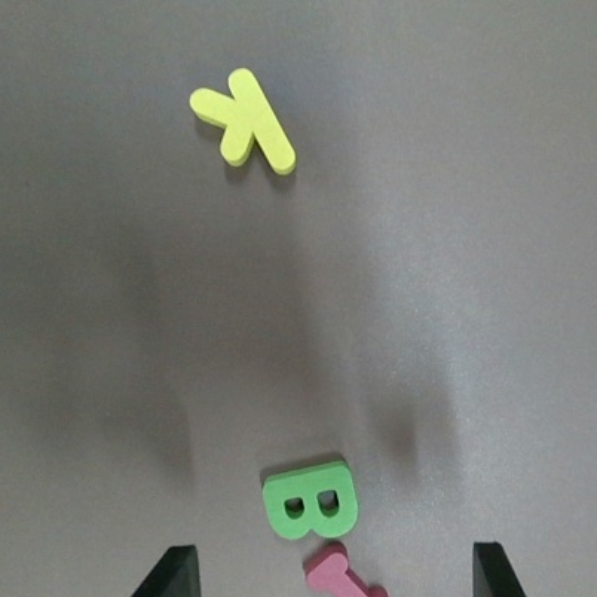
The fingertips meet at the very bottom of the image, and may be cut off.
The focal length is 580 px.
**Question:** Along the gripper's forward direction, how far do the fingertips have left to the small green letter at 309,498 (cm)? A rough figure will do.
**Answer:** Around 3 cm.

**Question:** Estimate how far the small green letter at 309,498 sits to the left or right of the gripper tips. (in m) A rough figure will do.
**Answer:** 0.01 m left.

